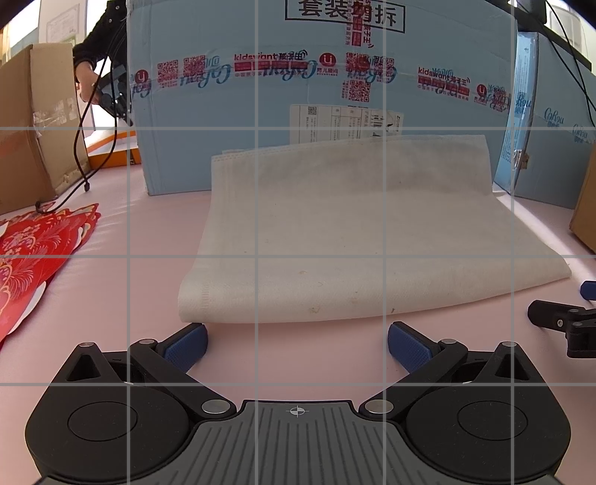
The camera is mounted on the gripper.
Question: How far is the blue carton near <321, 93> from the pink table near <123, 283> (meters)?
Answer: Just about 0.256 m.

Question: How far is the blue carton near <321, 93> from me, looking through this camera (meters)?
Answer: It's 0.254 m away.

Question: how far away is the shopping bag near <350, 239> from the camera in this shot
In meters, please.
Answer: 0.230 m.

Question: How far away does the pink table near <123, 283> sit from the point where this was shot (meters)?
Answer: Estimated at 0.180 m.

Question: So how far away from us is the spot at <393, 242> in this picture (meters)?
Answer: 0.227 m from the camera.

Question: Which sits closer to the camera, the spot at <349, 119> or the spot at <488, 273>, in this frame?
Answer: It looks like the spot at <488, 273> is nearer.

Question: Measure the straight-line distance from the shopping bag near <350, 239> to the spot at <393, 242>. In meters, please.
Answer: Around 0.037 m, point to point.

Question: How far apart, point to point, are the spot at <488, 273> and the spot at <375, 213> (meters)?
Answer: My estimate is 0.124 m.

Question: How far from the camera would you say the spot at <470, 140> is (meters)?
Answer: Roughly 0.285 m from the viewpoint.

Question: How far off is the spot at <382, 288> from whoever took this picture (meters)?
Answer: That's 0.165 m.

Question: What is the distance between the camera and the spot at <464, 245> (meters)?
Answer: The camera is 0.225 m from the spot at <464, 245>.

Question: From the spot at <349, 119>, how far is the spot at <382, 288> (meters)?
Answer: They're about 0.200 m apart.

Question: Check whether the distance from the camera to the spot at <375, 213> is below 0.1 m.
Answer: no

